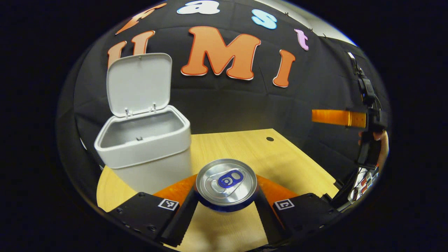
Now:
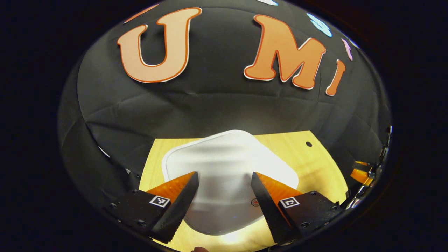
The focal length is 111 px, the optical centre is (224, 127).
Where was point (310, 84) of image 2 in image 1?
[248, 75]
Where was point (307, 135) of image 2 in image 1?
[268, 131]
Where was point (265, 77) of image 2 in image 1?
[199, 72]
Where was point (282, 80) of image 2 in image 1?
[216, 74]
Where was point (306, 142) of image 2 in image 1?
[267, 138]
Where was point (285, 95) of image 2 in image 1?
[224, 87]
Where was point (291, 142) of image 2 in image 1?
[248, 137]
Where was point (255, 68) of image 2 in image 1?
[189, 66]
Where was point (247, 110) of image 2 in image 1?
[191, 103]
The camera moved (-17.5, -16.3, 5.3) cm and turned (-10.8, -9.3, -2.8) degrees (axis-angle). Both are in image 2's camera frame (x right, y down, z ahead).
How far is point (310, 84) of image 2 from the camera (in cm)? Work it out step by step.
Match in image 1: (248, 75)
Lens distortion: too large to triangulate
Depth by eye ≈ 36.0 cm
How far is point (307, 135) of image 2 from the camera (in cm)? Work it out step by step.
Match in image 1: (268, 131)
Lens distortion: too large to triangulate
Depth by eye ≈ 70.8 cm
